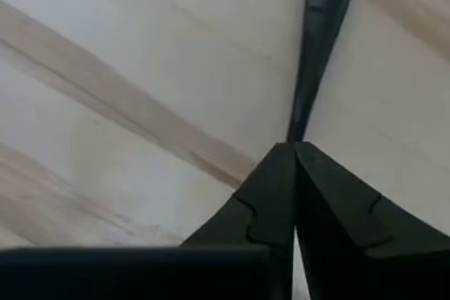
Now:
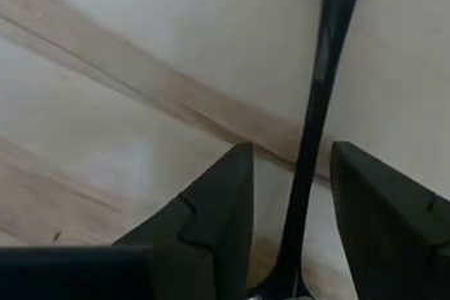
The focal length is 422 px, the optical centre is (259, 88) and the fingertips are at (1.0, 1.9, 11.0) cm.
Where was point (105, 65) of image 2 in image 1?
[128, 113]
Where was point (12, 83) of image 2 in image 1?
[55, 123]
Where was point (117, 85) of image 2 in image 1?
[135, 127]
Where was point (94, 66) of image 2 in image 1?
[119, 113]
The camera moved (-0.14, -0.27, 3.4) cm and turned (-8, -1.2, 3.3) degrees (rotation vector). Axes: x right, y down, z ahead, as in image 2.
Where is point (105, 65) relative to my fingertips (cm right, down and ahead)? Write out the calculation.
In image 1: (128, 113)
Lens distortion: small
Without the rotation = (128, 113) rotated by (8, 1.2, -3.3) degrees = (138, 61)
Parallax in x = 138 - 105 = 33 px
Pixels from centre = 138 - 259 = -121 px
Depth = (focal length * move right - pixels from centre * move ahead) / parallax = (422 * (-0.14) - (-121) * 3.4) / 33 = (-59.08 - (-411.4)) / 33 = 352.32 / 33 = 10.7 cm
Right of the camera = (x - centre x) * depth / focal length = (105 - 259) * 10.7 / 422 = -3.9 cm
Down from the camera = (y - centre y) * depth / focal length = (65 - 88) * 10.7 / 422 = -0.6 cm
From the fingertips = (right, down, depth) - fingertips = (-3.9, -0.6, 10.7) - (1.0, 1.9, 11.0) = (-4.9, -2.5, -0.3) cm
Would the fingertips close on that exact spot? no
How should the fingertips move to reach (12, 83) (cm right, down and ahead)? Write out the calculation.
In image 1: (55, 123)
Lens distortion: small
Without the rotation = (55, 123) rotated by (8, 1.2, -3.3) degrees = (67, 75)
Parallax in x = 67 - 12 = 55 px
Pixels from centre = 67 - 259 = -192 px
Depth = (focal length * move right - pixels from centre * move ahead) / parallax = (422 * (-0.14) - (-192) * 3.4) / 55 = (-59.08 - (-652.8)) / 55 = 593.72 / 55 = 10.8 cm
Right of the camera = (x - centre x) * depth / focal length = (12 - 259) * 10.8 / 422 = -6.3 cm
Down from the camera = (y - centre y) * depth / focal length = (83 - 88) * 10.8 / 422 = -0.1 cm
From the fingertips = (right, down, depth) - fingertips = (-6.3, -0.1, 10.8) - (1.0, 1.9, 11.0) = (-7.3, -2.0, -0.2) cm
Would the fingertips close on that exact spot? no
